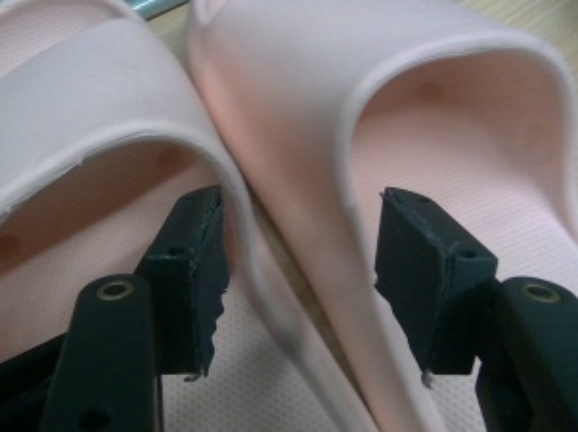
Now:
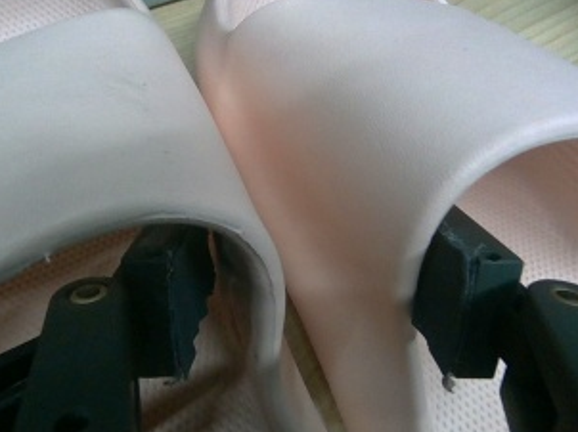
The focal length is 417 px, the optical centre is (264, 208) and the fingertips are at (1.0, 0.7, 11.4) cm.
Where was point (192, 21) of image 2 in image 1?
[182, 26]
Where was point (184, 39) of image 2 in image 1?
[178, 40]
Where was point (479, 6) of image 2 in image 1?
out of view
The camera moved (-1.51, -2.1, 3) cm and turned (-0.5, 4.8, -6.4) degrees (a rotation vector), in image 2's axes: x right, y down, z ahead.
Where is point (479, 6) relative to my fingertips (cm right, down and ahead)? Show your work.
In image 1: out of view, so can't triangulate
Depth by eye ≈ 20.9 cm
Right of the camera ≈ 10.9 cm
Down from the camera ≈ -10.3 cm
Offset = (right, down, depth) - fingertips = (10.9, -10.3, 20.9) - (1.0, 0.7, 11.4) = (9.9, -11.0, 9.5) cm
Would closing now pinch that exact spot? no
